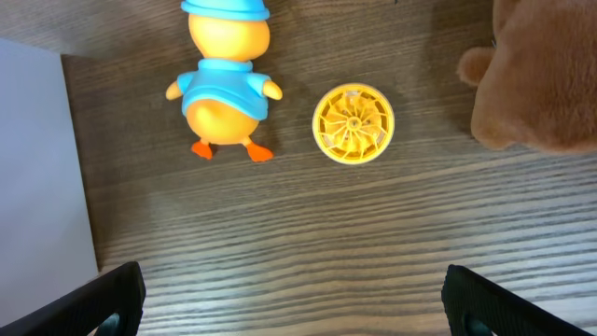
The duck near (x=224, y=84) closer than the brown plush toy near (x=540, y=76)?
no

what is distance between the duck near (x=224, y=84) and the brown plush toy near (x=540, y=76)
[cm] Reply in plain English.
The estimated distance from the brown plush toy near (x=540, y=76) to the duck near (x=224, y=84) is 16.6 cm.

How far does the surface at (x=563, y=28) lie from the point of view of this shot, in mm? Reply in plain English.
Along the camera's viewing axis, the surface at (x=563, y=28) is 135 mm out.

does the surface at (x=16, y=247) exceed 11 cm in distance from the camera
yes

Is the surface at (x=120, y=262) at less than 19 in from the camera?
yes

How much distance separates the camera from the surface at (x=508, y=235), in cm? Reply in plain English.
The camera sees the surface at (x=508, y=235) at a depth of 21.1 cm.

